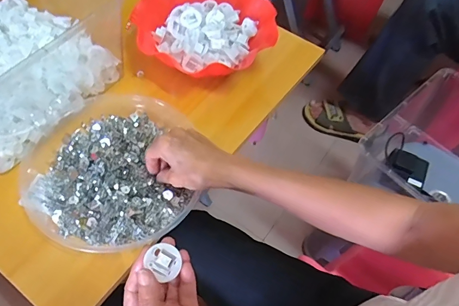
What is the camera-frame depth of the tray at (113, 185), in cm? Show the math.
Opposite edges: (19, 193), (199, 193)
Actual size parallel to the image plane ≈ 24.3 cm
Apparent size = 199 − 19 = 180 px
Focal length ≈ 360 px
Distance = focal length × actual size ÷ apparent size = 360 × 24.3 ÷ 180 = 48.6 cm
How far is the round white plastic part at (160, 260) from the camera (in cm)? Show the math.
Opposite edges: (162, 242), (162, 283)
Actual size parallel to the image plane ≈ 3.6 cm
Apparent size = 283 − 242 = 41 px
Distance = focal length × actual size ÷ apparent size = 360 × 3.6 ÷ 41 = 31.6 cm
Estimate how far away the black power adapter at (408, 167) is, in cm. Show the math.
Opposite edges: (387, 156), (426, 177)
Actual size parallel to the image plane ≈ 8.6 cm
Apparent size = √((426 − 387)² + (177 − 156)²) = 44 px
Distance = focal length × actual size ÷ apparent size = 360 × 8.6 ÷ 44 = 70.4 cm
